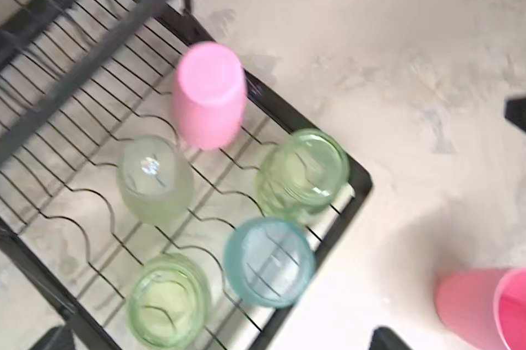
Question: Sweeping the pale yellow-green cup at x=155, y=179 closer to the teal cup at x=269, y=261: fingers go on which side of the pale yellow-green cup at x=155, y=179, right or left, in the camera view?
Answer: Left.

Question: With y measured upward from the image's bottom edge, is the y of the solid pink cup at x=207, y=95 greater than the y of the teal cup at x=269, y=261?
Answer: Yes.

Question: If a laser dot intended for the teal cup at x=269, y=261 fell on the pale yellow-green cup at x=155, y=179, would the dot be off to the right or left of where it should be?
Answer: Left.

